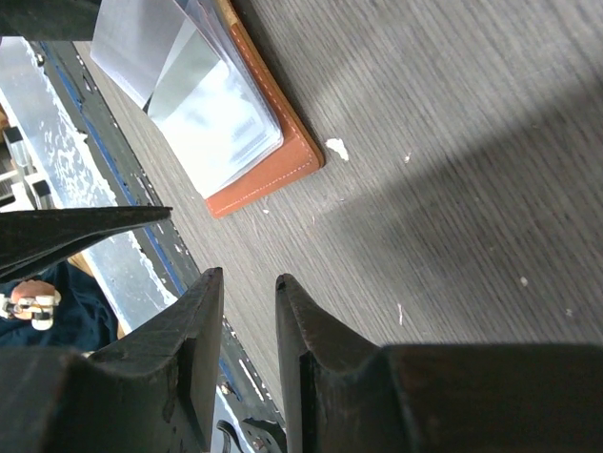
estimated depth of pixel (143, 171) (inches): 11.8
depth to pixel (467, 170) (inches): 4.4
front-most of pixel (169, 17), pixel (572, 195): pixel (572, 195)
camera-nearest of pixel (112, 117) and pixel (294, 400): pixel (294, 400)
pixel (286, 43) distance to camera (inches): 5.4
